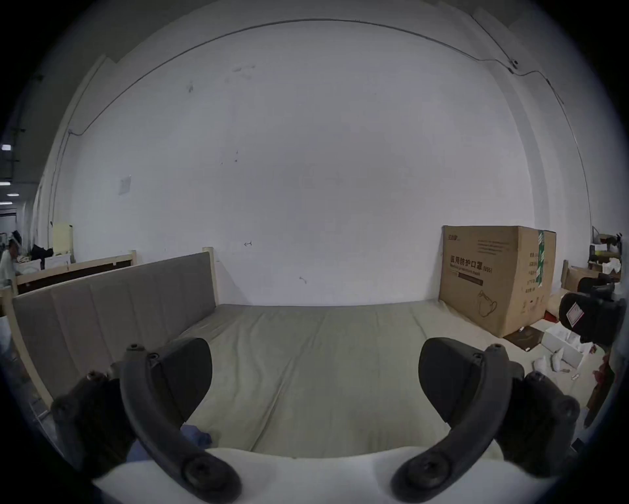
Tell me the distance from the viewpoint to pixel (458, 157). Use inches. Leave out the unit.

38.3

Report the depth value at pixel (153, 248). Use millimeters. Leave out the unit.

1089

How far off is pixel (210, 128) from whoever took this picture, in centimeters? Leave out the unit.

99.3

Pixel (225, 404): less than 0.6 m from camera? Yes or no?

yes

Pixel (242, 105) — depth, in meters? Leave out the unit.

0.972

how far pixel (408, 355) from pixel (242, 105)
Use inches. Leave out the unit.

66.7

